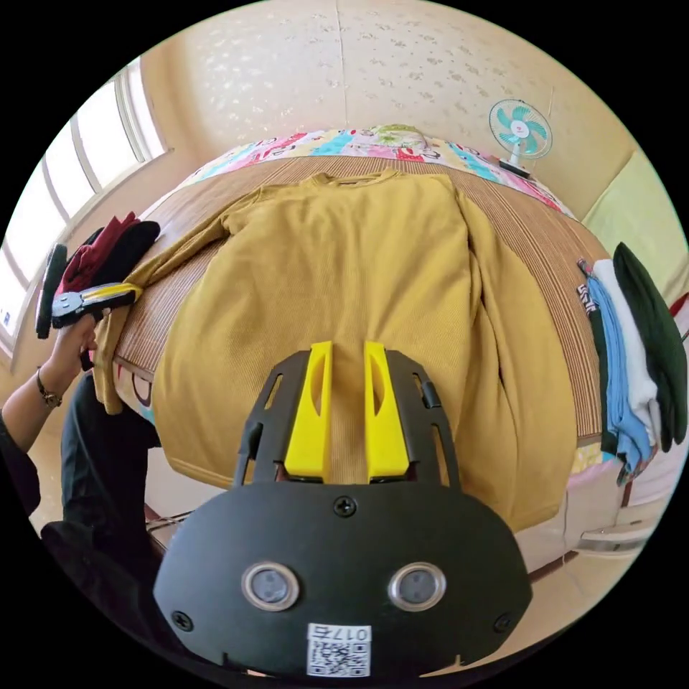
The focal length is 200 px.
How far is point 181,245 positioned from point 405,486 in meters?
0.56

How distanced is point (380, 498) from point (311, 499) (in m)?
0.02

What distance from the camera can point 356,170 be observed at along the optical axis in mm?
516

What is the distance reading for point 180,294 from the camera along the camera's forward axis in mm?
285

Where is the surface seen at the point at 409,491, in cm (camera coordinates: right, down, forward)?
(1.9, 4.0, 4.8)

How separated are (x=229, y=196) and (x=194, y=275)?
0.44 m

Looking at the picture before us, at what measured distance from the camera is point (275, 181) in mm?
512

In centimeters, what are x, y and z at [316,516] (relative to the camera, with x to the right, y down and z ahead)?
(-0.7, 4.4, 4.3)

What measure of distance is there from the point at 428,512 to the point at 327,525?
0.03 metres

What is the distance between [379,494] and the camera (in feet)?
0.16

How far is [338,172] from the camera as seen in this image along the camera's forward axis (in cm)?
51.1

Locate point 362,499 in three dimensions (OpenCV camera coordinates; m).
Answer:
(0.005, 0.041, 0.047)

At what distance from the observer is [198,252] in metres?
0.34

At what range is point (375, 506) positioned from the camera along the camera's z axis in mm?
45

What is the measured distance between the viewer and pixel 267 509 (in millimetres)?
43

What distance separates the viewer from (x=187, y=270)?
316 millimetres
